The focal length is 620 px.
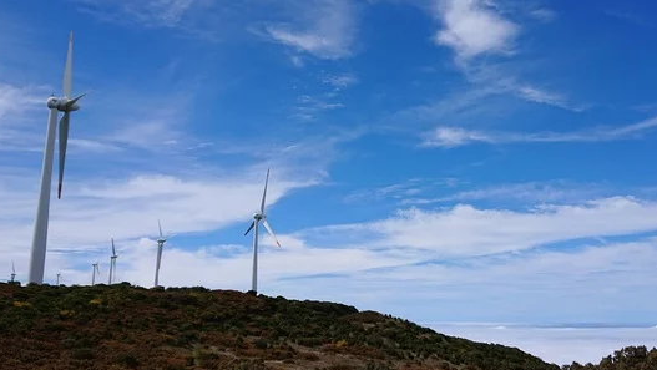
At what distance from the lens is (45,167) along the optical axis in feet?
196

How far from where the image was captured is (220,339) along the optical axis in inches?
1606

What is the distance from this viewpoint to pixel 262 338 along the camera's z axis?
4348cm

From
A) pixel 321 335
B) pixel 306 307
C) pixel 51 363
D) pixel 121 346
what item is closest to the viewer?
pixel 51 363

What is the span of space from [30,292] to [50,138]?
51.2ft

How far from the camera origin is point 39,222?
57.5 meters

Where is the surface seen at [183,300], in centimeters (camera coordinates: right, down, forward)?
(-1257, 1012, 5474)

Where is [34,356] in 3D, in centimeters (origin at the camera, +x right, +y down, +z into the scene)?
(-1446, 848, 3139)

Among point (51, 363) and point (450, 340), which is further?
point (450, 340)

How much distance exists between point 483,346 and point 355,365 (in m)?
24.1

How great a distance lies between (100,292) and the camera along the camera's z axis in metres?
56.6

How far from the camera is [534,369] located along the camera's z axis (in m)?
38.4

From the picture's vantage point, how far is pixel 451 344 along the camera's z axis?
5215 cm

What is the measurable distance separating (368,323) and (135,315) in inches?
817

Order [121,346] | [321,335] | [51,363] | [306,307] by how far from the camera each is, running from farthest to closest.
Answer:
[306,307], [321,335], [121,346], [51,363]

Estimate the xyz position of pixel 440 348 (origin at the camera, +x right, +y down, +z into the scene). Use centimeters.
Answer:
(864, 1254, 4702)

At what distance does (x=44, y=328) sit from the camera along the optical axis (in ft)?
127

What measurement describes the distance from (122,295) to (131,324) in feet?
37.2

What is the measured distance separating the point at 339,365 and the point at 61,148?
137 ft

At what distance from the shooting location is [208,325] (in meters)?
46.4

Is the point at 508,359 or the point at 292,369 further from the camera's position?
the point at 508,359

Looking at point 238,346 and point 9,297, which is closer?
point 238,346

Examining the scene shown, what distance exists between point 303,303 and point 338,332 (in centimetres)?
1464
